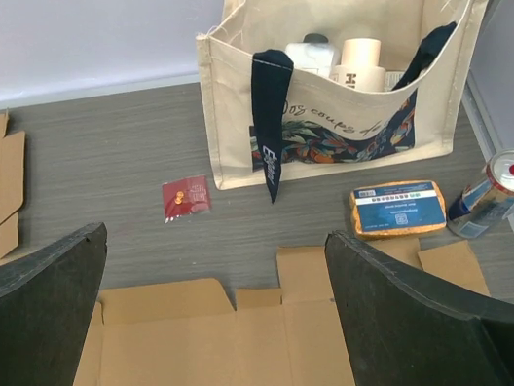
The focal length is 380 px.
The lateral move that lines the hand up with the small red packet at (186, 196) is 5.1 cm left.
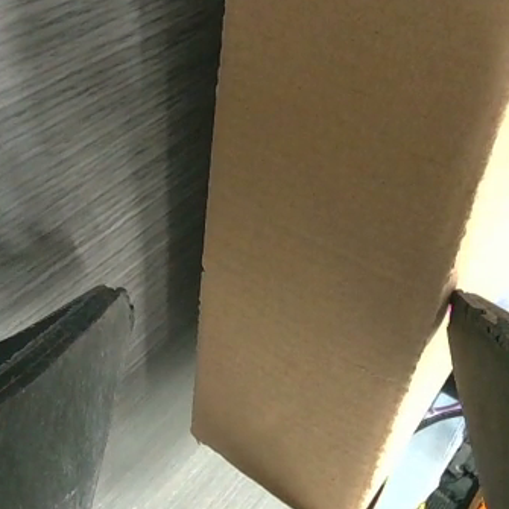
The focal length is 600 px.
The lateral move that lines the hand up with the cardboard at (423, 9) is 2.6 cm right.
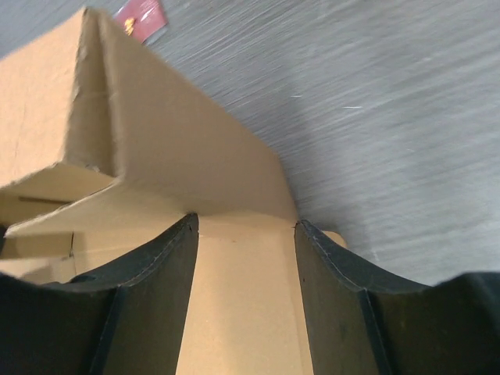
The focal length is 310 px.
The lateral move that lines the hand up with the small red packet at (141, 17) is 12.0 cm left.
